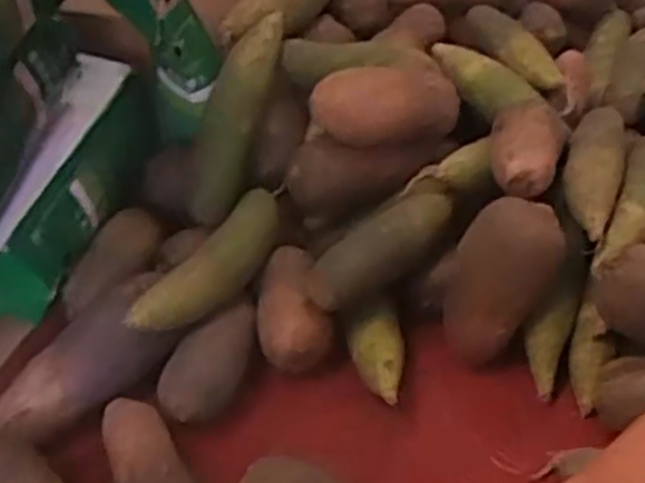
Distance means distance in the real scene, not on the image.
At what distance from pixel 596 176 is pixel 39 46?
20.73 inches

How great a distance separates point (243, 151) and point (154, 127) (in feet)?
0.472

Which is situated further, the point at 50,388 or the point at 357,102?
the point at 357,102

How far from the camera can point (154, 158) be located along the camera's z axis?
0.951m

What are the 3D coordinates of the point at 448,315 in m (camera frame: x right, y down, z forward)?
(0.124, 0.073, 0.822)

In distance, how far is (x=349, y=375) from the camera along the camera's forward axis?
0.787 metres

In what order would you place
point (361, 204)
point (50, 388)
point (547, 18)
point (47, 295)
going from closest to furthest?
point (50, 388) < point (47, 295) < point (361, 204) < point (547, 18)

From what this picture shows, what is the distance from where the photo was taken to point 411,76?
2.739 ft

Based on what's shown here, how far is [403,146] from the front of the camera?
2.822 ft

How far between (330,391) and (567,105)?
1.381 feet

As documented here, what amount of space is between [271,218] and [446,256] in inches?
6.97

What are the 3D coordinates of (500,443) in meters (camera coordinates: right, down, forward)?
(0.159, 0.180, 0.740)

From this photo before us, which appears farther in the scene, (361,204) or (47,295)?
(361,204)

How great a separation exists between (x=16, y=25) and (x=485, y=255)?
426 millimetres

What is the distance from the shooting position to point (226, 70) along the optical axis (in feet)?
2.861

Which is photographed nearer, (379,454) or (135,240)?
(379,454)

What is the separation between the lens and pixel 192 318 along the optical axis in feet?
2.491

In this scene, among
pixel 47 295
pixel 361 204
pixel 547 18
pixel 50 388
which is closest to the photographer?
pixel 50 388

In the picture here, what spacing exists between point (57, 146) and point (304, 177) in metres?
0.260

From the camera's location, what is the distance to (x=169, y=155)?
93.4 centimetres

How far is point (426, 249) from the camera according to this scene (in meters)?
0.806

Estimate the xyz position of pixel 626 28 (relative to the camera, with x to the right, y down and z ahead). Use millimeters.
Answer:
(397, -278, 1076)

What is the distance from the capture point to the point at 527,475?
2.359 ft
